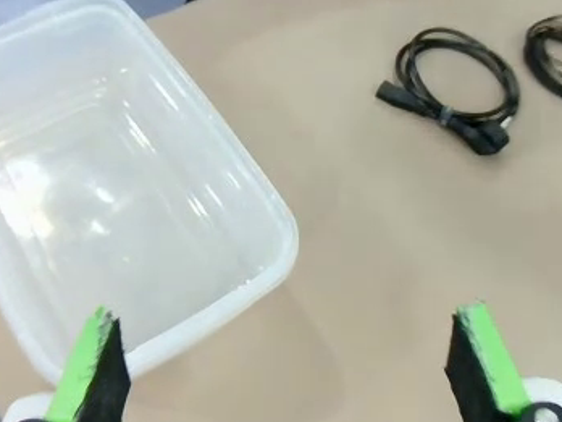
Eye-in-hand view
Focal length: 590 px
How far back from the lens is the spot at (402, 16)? Approx. 723 millimetres.
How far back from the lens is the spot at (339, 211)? Approx. 566 millimetres.
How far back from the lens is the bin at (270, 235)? Approx. 441 millimetres.
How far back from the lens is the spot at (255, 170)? Approx. 429 millimetres.
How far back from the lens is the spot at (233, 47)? Approx. 655 millimetres.
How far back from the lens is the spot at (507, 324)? Approx. 531 millimetres.
